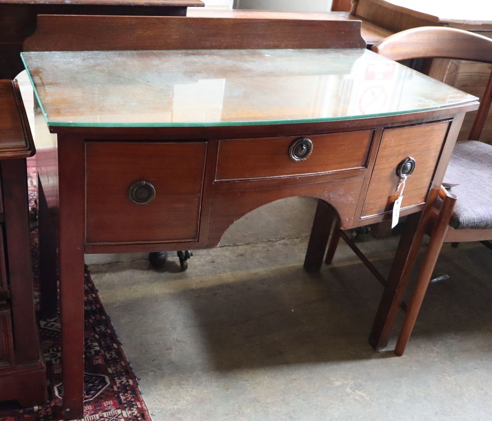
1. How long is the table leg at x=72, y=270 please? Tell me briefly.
Looks like 0.63 metres.
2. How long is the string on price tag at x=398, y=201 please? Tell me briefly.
Looks like 0.14 metres.
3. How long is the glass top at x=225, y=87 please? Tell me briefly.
Looks like 1.03 metres.
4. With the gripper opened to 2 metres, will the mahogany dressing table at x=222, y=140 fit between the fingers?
Yes
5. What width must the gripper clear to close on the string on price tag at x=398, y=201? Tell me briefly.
Around 0.02 metres, I'd say.
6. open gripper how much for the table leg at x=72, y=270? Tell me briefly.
0.05 metres
